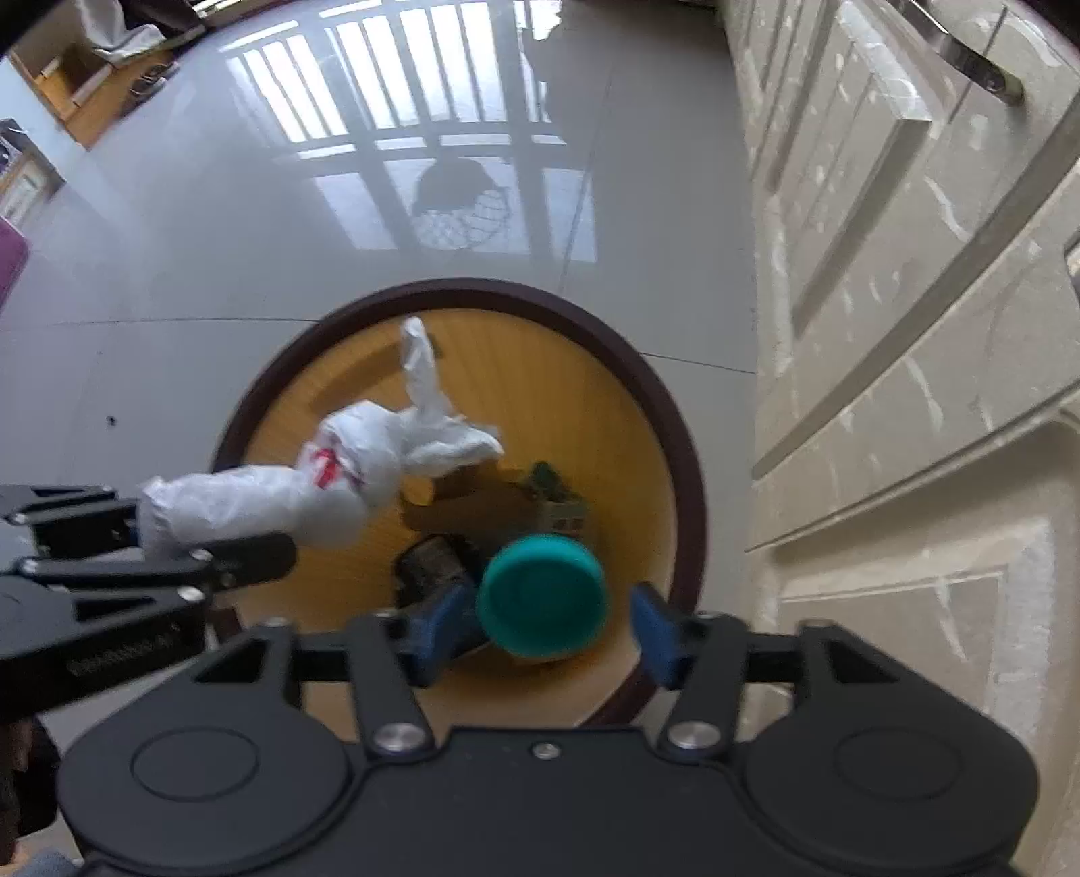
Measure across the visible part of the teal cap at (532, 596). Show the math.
Physical size ~ 3.5 cm
Edges: (478, 596), (607, 596)
Size in the image = 607 - 478 = 129 px
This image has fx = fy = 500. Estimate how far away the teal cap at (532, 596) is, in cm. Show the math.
Depth = focal length * physical size / size in the image = 500 * 3.5 / 129 = 13.6 cm
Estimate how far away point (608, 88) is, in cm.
65.1
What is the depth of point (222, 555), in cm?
14.2
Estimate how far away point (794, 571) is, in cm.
26.4
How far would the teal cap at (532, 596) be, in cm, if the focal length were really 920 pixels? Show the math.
Depth = focal length * physical size / size in the image = 920 * 3.5 / 129 = 25.0 cm
